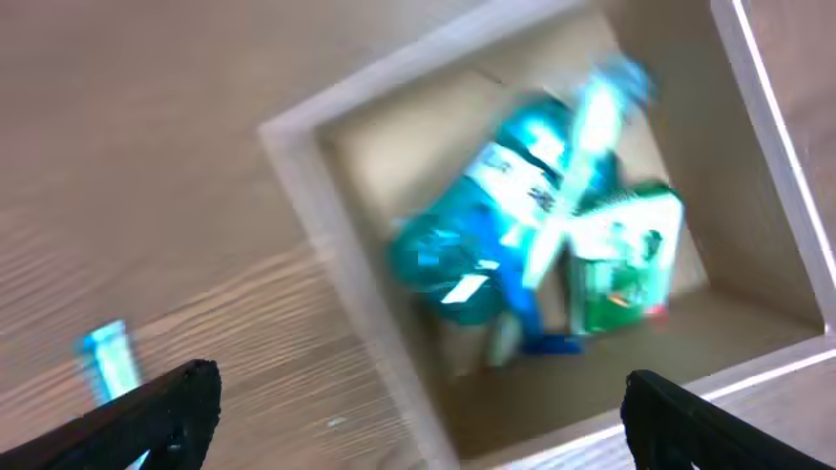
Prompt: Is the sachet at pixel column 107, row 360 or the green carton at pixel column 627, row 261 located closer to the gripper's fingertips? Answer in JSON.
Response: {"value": "green carton"}

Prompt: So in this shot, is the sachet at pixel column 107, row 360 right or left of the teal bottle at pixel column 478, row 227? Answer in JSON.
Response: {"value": "left"}

